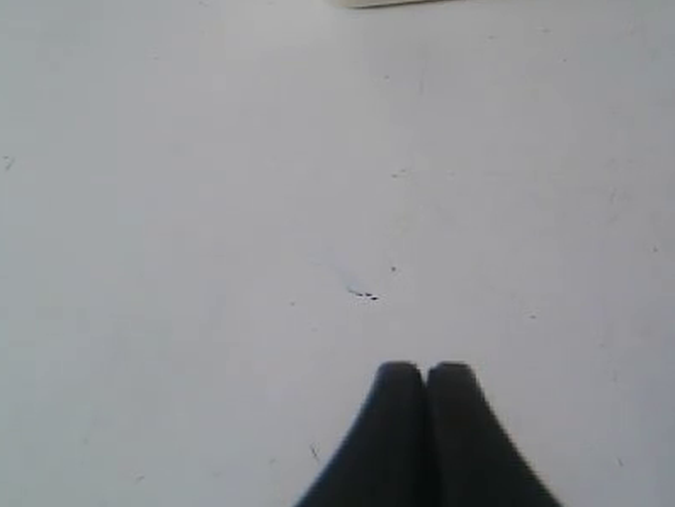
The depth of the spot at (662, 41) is 39.2 cm.
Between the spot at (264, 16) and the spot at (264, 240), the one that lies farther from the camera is the spot at (264, 16).
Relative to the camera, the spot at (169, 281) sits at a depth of 37.1 cm.
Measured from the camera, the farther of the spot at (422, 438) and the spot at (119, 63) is the spot at (119, 63).
